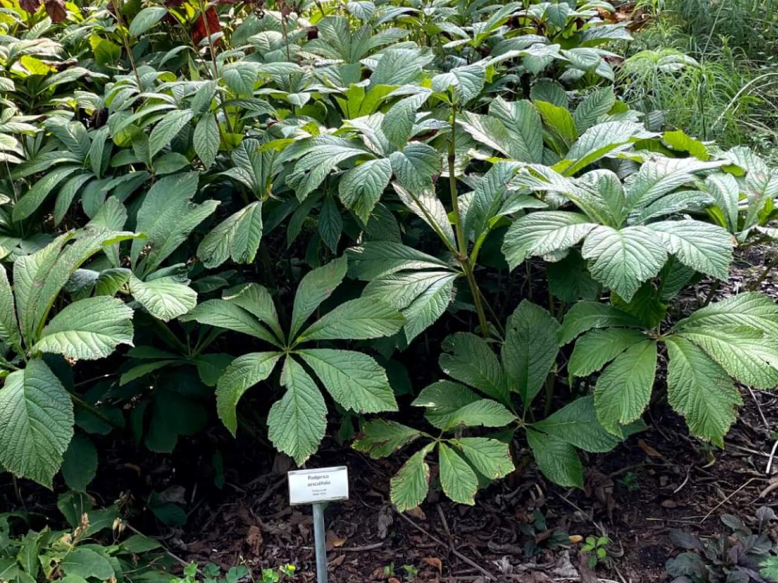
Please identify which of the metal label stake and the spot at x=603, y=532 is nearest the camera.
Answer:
That would be the metal label stake.
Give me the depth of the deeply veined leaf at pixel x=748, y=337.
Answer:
Roughly 6.0 ft from the viewpoint.
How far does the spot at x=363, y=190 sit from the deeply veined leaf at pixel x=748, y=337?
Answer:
Roughly 2.2 ft.
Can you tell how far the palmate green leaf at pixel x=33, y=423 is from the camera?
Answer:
About 6.0 ft.
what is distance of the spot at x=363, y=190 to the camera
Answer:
The depth is 6.4 ft.
